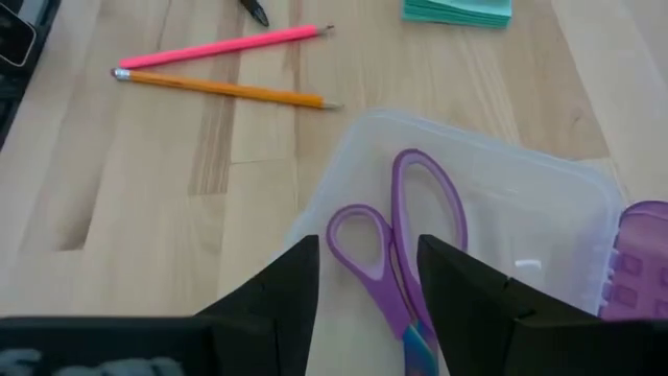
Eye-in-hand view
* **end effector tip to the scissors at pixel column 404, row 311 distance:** 7.8 centimetres
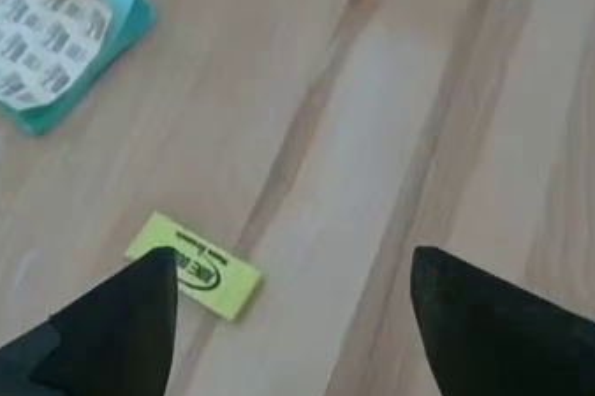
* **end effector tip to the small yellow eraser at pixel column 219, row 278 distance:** 9.1 centimetres
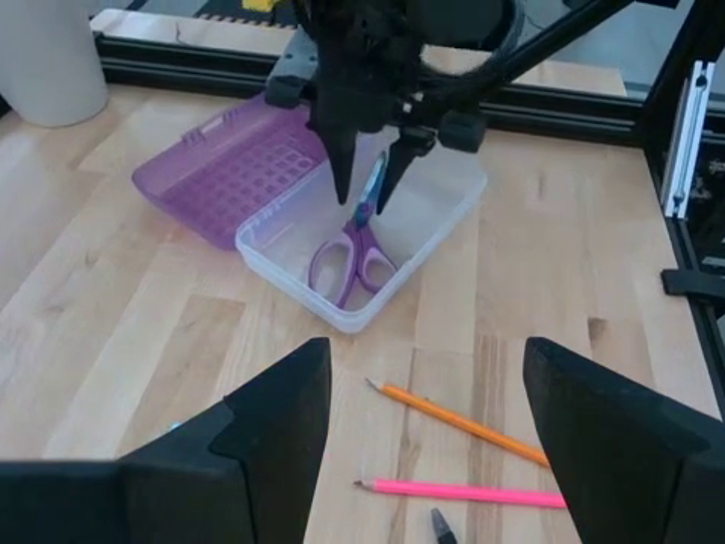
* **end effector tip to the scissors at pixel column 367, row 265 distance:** 31.6 centimetres
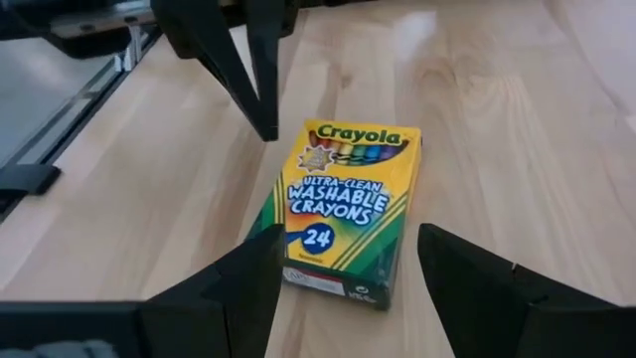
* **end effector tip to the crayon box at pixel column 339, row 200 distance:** 5.7 centimetres
